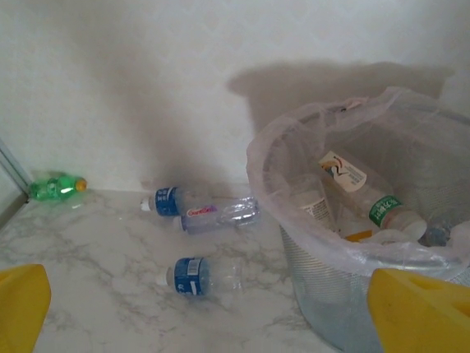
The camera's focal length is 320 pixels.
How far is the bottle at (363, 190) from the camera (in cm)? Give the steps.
Real size ≈ 15.8 cm
Opposite edges: (323, 157), (420, 237)
Size in pixels = √((420 − 323)² + (237 − 157)²) = 126 px
Depth = focal length × real size ÷ size in pixels = 320 × 15.8 ÷ 126 = 40.1 cm
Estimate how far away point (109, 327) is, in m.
0.575
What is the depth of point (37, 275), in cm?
8.8
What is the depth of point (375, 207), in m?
0.391
